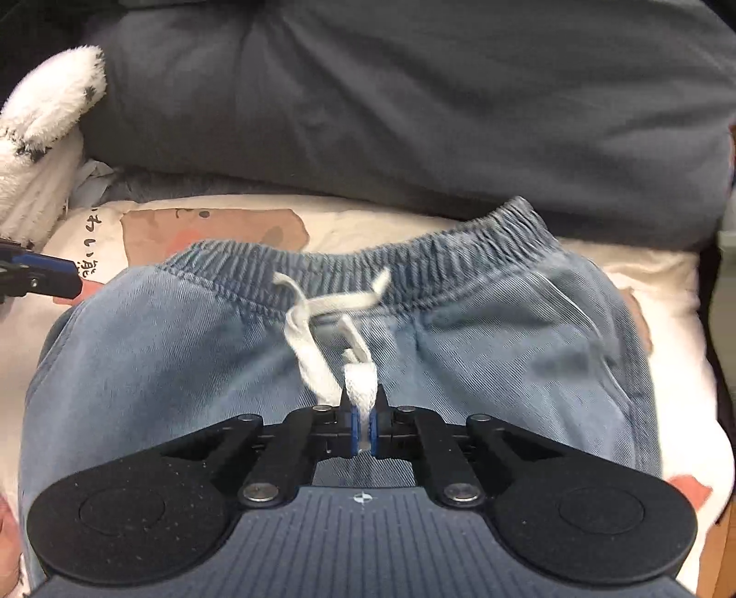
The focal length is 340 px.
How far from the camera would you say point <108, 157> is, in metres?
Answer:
0.298 m or so.
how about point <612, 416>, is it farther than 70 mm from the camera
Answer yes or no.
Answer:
Yes
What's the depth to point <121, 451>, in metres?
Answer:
Roughly 0.151 m from the viewpoint.
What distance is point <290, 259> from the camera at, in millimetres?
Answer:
Somewhere near 229 mm.
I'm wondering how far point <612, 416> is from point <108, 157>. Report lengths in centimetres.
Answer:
55.3 cm or so.
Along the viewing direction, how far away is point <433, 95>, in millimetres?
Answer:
Maybe 219 mm.
